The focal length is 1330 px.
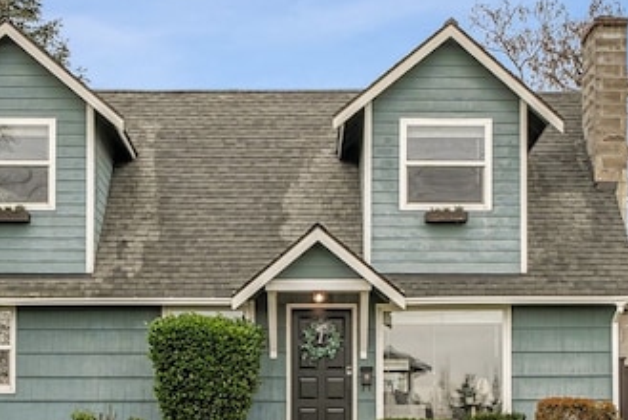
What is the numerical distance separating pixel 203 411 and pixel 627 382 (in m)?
6.62

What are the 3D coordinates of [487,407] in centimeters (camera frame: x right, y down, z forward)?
(261, 297, 1997)

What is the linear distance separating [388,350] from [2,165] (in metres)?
6.51

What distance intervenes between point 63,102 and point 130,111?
360 centimetres

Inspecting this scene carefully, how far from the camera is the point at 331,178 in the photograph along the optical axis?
22291mm

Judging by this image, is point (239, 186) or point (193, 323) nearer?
point (193, 323)

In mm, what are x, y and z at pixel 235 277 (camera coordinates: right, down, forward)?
(-1194, 1033, 20259)

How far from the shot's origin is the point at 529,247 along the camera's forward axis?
2083cm

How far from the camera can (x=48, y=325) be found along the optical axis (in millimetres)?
20026

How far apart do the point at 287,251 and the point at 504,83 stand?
4.48 metres

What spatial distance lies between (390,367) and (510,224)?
9.53 ft

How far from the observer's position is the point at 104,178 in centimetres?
2145

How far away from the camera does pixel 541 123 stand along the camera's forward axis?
69.2 ft

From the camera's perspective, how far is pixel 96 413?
64.8ft

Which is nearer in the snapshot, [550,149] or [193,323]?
[193,323]

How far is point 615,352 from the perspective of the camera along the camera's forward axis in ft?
65.7

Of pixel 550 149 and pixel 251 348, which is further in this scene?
pixel 550 149

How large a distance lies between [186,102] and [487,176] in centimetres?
645

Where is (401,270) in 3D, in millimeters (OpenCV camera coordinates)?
(1347, 923, 20419)

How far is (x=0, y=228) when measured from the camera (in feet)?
66.5

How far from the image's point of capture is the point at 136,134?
76.5 ft
